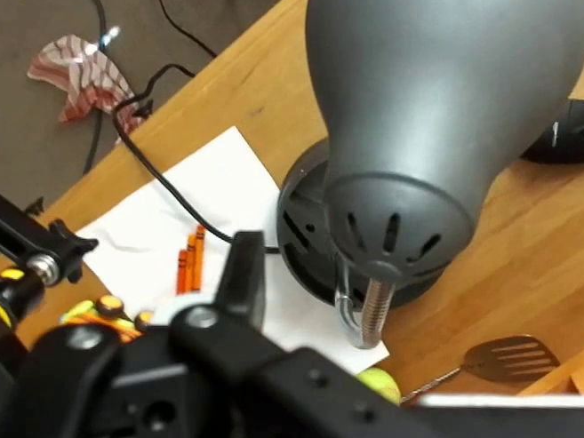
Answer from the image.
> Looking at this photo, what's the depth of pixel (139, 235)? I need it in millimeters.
666 mm
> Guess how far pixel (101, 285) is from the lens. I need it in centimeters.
68.8 cm
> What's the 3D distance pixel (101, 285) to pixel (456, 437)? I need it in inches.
25.2 in
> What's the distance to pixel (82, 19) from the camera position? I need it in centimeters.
132.9 cm
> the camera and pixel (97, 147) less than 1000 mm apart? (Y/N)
N
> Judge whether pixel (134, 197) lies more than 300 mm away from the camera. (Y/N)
Y
